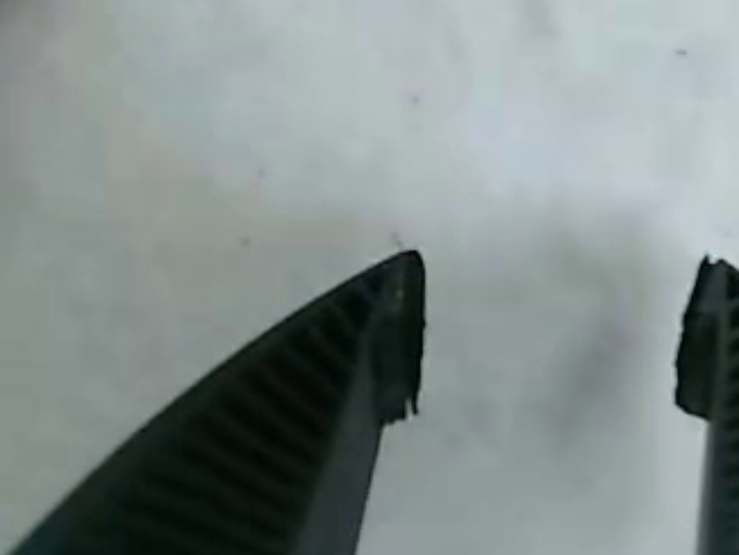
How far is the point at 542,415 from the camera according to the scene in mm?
146

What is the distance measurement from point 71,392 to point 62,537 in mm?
68

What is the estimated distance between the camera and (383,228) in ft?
0.489

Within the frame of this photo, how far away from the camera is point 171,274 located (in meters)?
0.154

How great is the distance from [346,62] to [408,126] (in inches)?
0.51

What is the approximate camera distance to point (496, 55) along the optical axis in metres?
0.146

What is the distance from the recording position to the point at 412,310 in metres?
0.129

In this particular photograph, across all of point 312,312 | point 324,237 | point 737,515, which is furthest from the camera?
point 324,237

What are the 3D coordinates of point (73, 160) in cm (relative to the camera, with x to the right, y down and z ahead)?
(-4.3, -1.7, 15.6)

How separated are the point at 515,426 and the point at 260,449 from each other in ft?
0.179

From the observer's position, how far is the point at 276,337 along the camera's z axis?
0.383 feet

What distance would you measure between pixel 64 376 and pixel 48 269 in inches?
0.62

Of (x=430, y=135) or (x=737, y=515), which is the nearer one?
(x=737, y=515)

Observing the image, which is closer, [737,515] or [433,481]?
[737,515]

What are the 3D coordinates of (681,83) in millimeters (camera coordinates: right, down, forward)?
(45, -28, 142)

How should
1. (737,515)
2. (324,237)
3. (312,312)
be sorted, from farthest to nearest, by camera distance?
(324,237) → (312,312) → (737,515)

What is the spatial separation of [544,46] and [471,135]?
0.055 ft

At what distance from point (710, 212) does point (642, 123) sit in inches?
0.63

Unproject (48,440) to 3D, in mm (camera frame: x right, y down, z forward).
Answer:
(-46, 23, 158)

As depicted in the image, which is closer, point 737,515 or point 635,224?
point 737,515

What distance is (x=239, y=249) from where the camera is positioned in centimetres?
15.2

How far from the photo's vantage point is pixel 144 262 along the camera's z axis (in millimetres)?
155

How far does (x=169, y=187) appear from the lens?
0.504 ft
